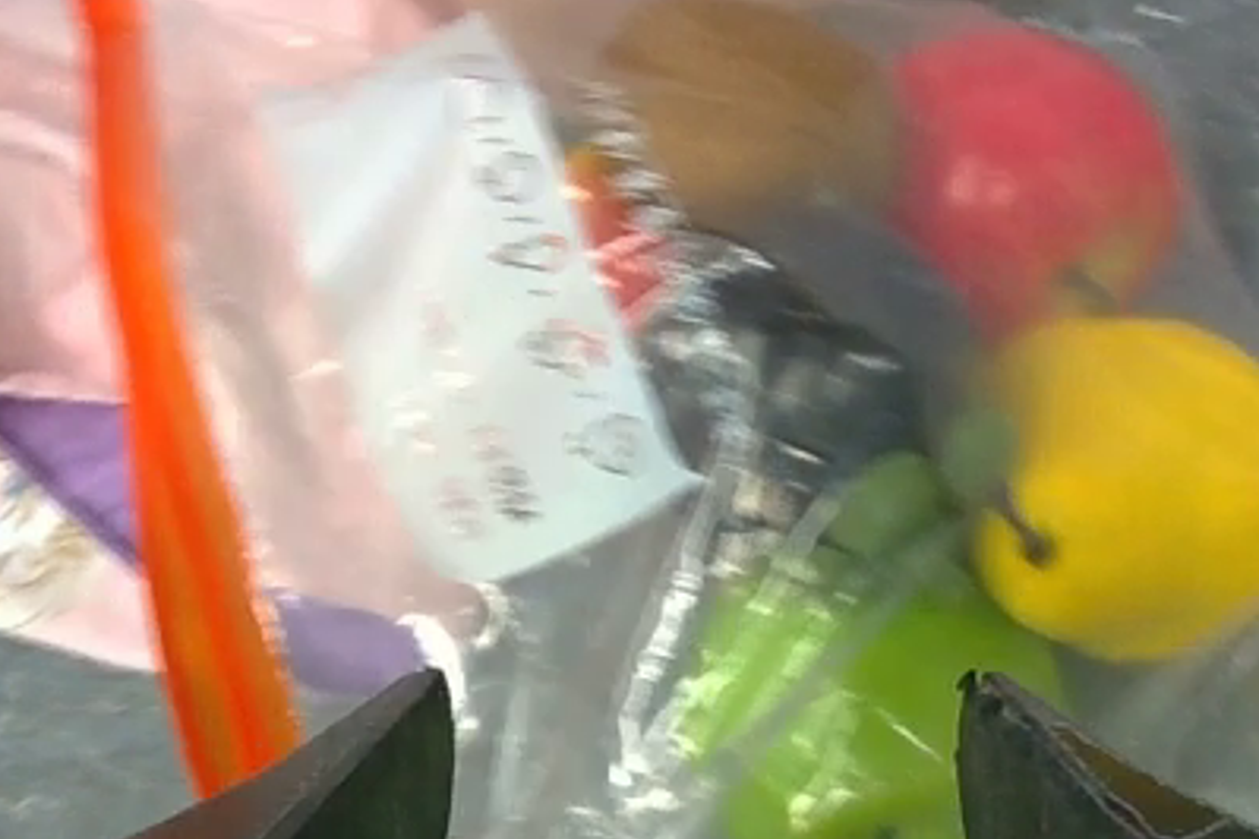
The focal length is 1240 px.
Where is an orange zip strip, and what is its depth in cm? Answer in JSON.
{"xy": [222, 670], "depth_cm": 18.9}
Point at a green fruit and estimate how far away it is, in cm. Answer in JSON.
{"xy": [837, 796], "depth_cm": 22.9}
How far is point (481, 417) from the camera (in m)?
0.214
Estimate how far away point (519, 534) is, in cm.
21.6
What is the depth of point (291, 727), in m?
0.194
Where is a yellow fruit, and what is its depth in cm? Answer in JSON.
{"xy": [1169, 506], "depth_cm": 22.1}
